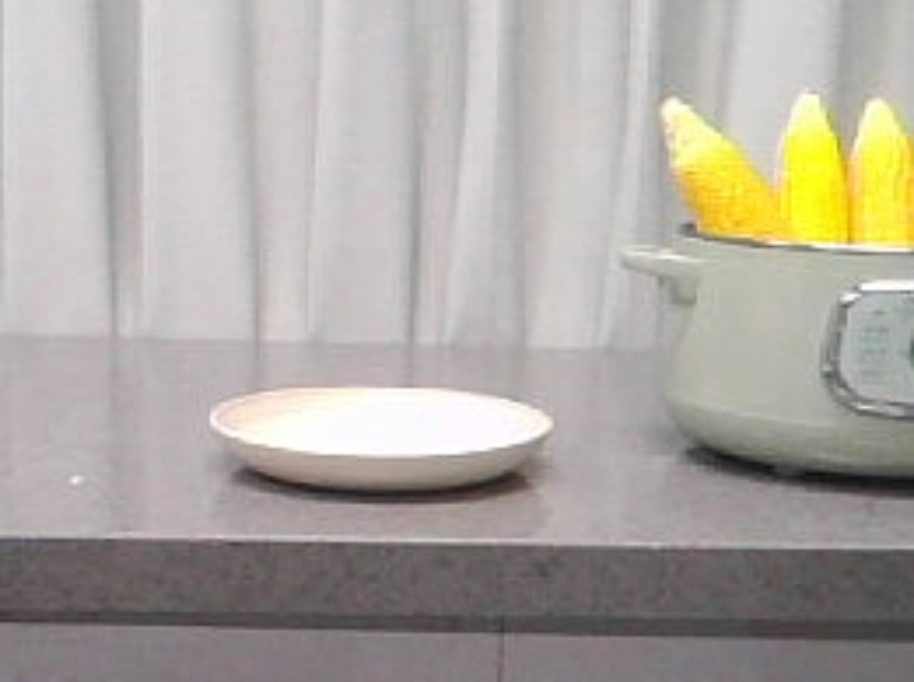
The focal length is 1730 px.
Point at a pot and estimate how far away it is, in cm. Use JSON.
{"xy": [821, 361], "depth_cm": 93.6}
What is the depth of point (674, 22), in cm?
139.8
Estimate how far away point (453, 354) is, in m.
1.390
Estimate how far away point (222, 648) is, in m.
0.852
